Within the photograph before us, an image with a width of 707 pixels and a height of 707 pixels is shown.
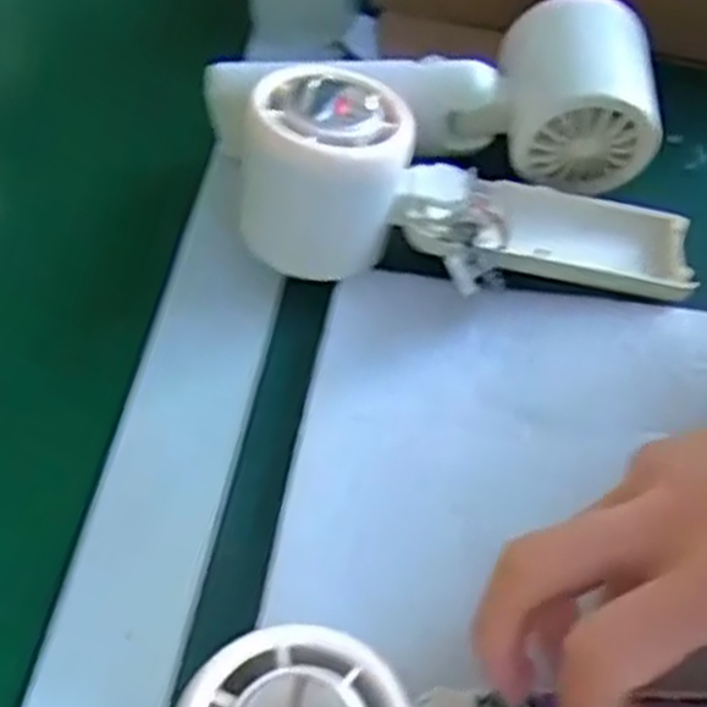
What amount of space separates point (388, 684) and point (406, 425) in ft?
0.364

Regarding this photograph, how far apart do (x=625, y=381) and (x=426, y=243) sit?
3.37 inches

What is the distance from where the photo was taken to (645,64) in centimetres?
37.3

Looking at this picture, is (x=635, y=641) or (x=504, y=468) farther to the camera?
(x=504, y=468)

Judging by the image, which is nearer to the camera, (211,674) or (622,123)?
(211,674)

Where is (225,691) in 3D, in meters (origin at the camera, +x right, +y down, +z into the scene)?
(-0.030, 0.079, 0.224)

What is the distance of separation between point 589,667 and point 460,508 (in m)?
0.101

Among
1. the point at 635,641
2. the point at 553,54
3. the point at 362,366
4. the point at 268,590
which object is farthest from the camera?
the point at 553,54

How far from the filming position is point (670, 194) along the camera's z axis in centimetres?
40.3

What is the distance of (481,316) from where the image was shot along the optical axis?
0.348 m

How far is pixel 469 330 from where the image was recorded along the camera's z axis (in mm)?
345

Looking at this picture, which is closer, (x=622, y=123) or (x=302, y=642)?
(x=302, y=642)

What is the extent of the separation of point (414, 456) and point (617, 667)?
121 millimetres

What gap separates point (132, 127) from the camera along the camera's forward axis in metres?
0.823

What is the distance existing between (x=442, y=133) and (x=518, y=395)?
0.383 ft

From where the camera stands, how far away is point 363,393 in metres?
0.334

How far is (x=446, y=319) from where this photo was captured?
349 mm

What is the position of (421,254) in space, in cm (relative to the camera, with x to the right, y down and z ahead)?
(2.6, -3.5, 35.5)

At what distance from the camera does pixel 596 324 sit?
1.128ft

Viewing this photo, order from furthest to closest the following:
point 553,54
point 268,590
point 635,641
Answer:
point 553,54
point 268,590
point 635,641

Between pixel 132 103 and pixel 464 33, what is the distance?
16.96 inches

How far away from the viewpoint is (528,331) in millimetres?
343

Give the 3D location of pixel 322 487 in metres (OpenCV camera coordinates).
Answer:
(-0.009, 0.044, 0.317)
